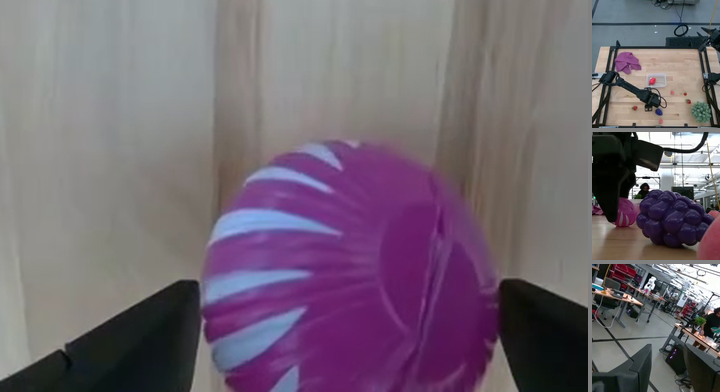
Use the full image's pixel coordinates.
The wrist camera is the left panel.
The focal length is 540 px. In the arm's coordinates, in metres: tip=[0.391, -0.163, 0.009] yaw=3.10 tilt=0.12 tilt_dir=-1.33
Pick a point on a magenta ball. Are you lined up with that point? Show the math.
Magenta ball: pixel (352, 303)
Where the gripper would land: (354, 309)
Error right in the image ≈ -0.002 m
Error up in the image ≈ 0.012 m
Image right, in the arm's axes = (cos(yaw), sin(yaw)) = (cos(3.10), sin(3.10)) = (-0.999, 0.042)
Image up, in the arm's axes = (-sin(yaw), cos(yaw)) = (-0.042, -0.999)
Move = error right × image right + error up × image up = -0.002 × (-0.999, 0.042) + 0.012 × (-0.042, -0.999) = (0.001, -0.012) m
Goal = tip + move = (0.391, -0.163) + (0.001, -0.012) = (0.392, -0.175) m
Length of the move = √(0.001² + (-0.012)²) = 0.012 m
Lined up (within 0.02 m)? 0.012 < 0.02, so yes
